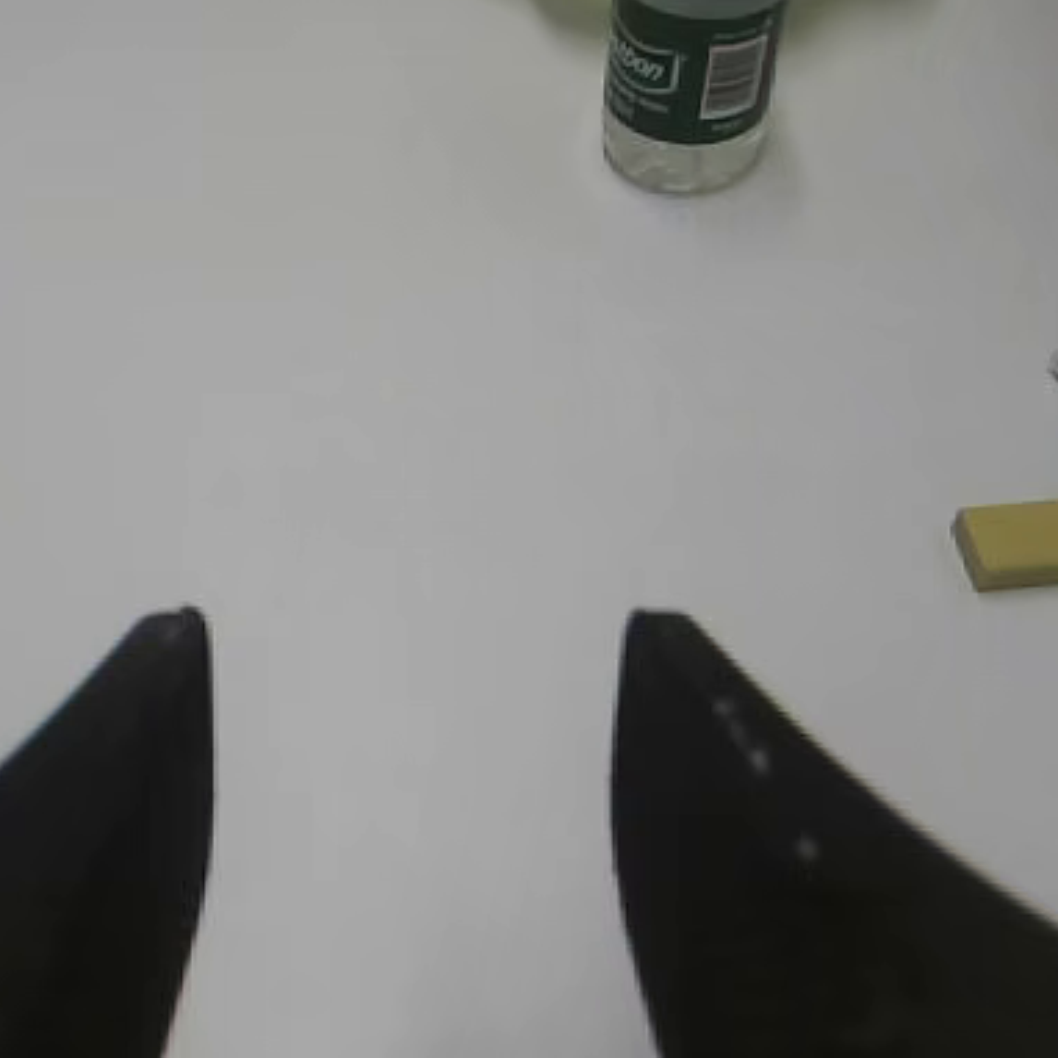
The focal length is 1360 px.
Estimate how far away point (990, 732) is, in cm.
35.6
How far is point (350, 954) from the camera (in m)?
0.330
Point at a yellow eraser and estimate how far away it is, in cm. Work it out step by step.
Position in the image: (1034, 544)
Edge pixels: (1022, 505), (1029, 585)
Size in the image = √((1029 − 1022)² + (585 − 505)²) = 80 px
Real size ≈ 2.2 cm
Depth = focal length × real size ÷ size in the image = 1360 × 2.2 ÷ 80 = 37.4 cm
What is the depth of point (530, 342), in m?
0.449
